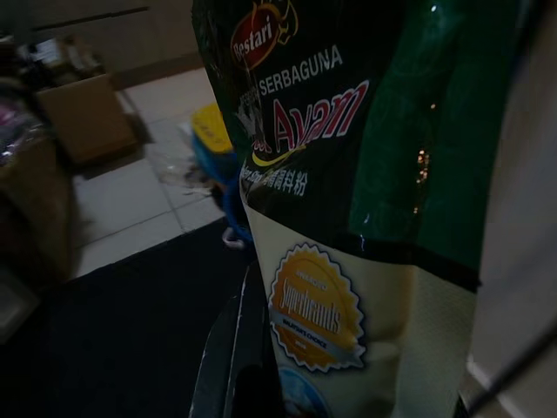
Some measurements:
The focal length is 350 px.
Please tell me the depth of point (168, 194) as seen from the camera.
[1] 1157 mm
[2] 1781 mm
[3] 2742 mm
-> 1
what is distance of point (102, 253) to the camera
[1] 1006 mm
[2] 1834 mm
-> 1
is point (285, 293) closer than 30 mm to the camera
[1] No
[2] Yes
-> 1
How long would a straight line from point (102, 253) to point (266, 312) be?
[1] 1065 mm
[2] 489 mm
-> 1
How far back from the lens is point (266, 312)?
[1] 73 mm
[2] 160 mm
[3] 351 mm
-> 1
